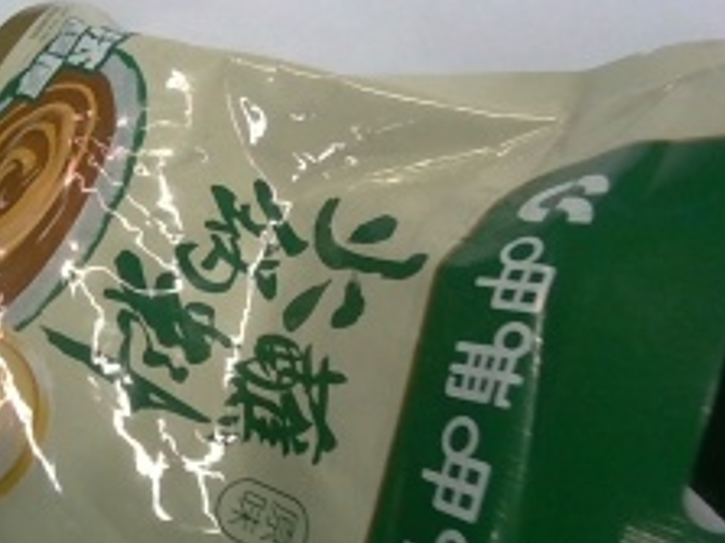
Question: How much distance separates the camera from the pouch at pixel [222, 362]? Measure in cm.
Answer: 12.0 cm.

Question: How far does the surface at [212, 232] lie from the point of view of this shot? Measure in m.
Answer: 0.129 m.

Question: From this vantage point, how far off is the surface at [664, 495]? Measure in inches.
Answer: 3.7 in.

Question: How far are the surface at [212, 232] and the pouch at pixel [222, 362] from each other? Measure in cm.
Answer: 2.5 cm.

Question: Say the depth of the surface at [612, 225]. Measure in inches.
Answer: 4.5 in.

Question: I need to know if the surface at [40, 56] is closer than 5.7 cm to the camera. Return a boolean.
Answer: False

